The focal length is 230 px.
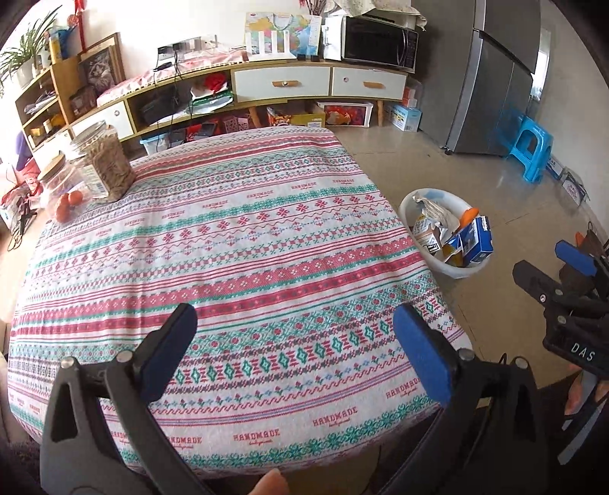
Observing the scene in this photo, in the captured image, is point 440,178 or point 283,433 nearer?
point 283,433

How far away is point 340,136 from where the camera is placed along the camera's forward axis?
3.802 feet

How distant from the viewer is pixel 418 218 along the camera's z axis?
380 millimetres

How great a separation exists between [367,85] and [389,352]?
129.2 centimetres

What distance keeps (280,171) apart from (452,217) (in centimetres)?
30.9

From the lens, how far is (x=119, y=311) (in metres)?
0.217

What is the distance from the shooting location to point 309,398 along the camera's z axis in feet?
0.569

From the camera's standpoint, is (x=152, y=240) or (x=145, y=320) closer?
(x=145, y=320)

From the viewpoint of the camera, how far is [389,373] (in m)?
0.184

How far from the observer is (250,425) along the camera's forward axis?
0.154 m

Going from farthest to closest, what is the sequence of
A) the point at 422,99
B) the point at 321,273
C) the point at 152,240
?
the point at 422,99
the point at 152,240
the point at 321,273

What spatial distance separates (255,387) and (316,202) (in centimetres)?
25.5

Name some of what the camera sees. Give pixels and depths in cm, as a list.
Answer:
- patterned tablecloth (228, 247): 28.7 cm

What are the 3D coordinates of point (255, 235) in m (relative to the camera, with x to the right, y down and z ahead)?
(-0.050, -0.005, 0.300)

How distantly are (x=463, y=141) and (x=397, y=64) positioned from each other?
58.2 cm

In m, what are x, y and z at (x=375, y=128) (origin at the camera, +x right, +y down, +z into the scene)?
(0.494, -0.678, 1.262)

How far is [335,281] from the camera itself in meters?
0.255

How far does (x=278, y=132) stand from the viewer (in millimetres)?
486
